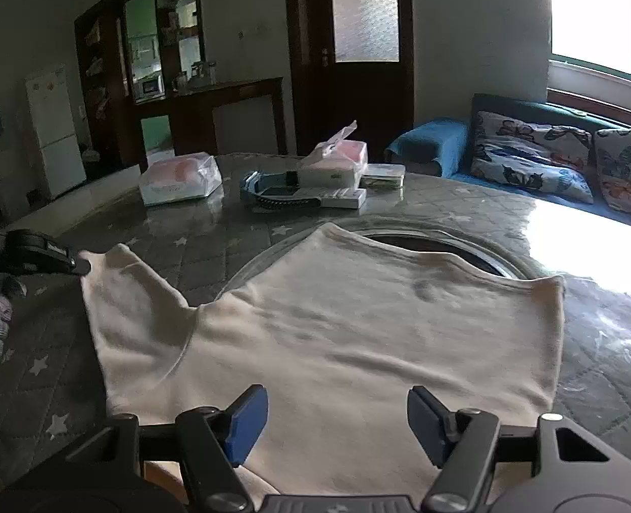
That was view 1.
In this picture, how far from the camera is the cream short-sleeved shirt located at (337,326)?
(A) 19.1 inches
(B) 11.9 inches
B
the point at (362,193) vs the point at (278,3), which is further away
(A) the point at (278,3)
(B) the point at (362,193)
A
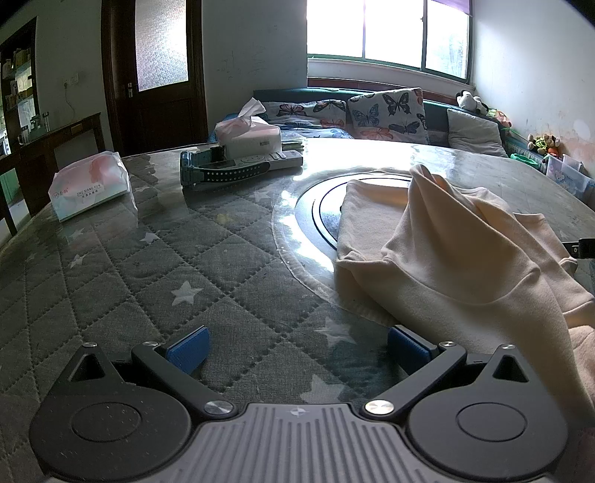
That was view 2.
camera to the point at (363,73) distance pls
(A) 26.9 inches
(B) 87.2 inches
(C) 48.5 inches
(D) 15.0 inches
B
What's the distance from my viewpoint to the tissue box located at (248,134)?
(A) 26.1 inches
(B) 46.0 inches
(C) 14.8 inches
C
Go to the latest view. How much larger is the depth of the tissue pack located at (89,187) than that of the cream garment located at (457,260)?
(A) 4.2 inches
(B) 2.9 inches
A
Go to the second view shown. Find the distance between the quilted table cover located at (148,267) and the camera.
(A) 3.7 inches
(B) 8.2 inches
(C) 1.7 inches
B
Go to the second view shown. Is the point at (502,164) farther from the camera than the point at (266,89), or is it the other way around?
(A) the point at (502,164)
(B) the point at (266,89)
B
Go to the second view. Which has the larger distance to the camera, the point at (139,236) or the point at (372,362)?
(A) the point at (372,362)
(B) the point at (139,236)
B
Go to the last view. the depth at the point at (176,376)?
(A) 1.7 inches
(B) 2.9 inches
B
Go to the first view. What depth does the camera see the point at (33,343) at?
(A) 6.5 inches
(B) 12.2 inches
B
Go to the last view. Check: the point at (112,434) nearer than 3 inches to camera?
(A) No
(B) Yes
B
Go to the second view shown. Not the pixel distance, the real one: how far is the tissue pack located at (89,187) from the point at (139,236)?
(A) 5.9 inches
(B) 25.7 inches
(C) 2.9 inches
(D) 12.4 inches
A
